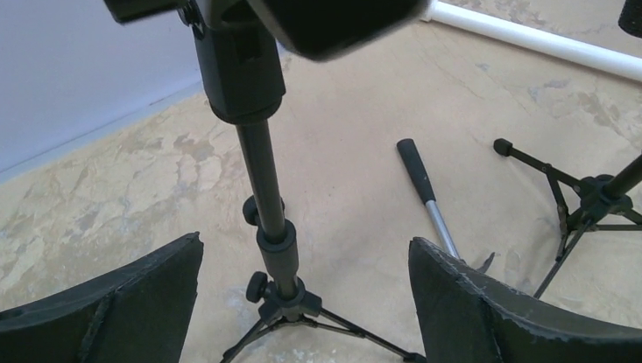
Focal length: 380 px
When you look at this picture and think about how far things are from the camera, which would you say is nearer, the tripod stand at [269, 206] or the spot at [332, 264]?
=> the tripod stand at [269, 206]
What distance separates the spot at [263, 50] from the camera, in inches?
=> 3.5 in
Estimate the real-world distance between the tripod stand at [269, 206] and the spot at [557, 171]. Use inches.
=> 12.2 in
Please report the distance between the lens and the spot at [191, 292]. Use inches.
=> 5.3 in
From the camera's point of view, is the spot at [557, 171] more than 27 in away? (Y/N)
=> N
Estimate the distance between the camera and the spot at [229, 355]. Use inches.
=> 11.1 in
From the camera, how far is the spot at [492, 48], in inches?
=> 20.4 in
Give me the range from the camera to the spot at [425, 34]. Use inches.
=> 21.0 in
